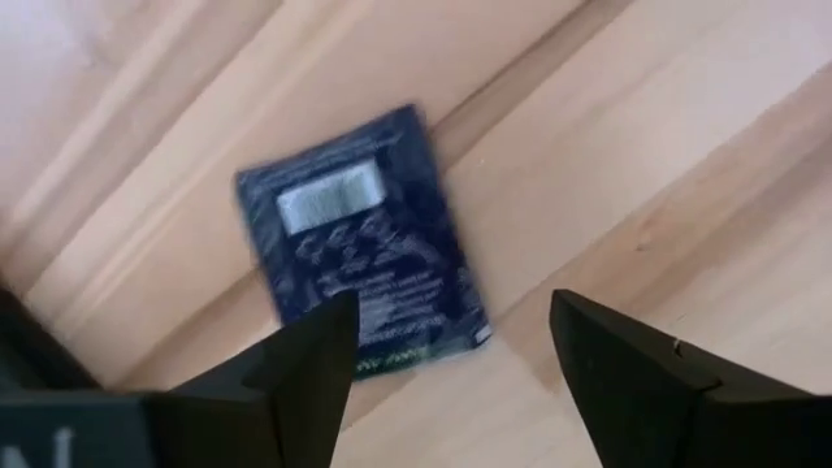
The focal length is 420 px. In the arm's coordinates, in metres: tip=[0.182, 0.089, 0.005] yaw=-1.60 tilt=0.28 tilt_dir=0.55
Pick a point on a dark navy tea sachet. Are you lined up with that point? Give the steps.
Dark navy tea sachet: at (358, 241)
Going straight down, the gripper lands at: (462, 295)
Error right in the image ≈ -0.030 m
Error up in the image ≈ 0.016 m
Image right, in the arm's axes = (cos(yaw), sin(yaw)) = (cos(-1.60), sin(-1.60)) = (-0.029, -1.000)
Image up, in the arm's axes = (-sin(yaw), cos(yaw)) = (1.000, -0.029)
Move = error right * image right + error up * image up = -0.030 * (-0.029, -1.000) + 0.016 * (1.000, -0.029) = (0.017, 0.030) m
Target = tip + move = (0.182, 0.089) + (0.017, 0.030) = (0.199, 0.119) m
Length of the move = sqrt(0.017^2 + 0.030^2) = 0.034 m
Lined up (within 0.02 m)? 0.034 >= 0.02, so no
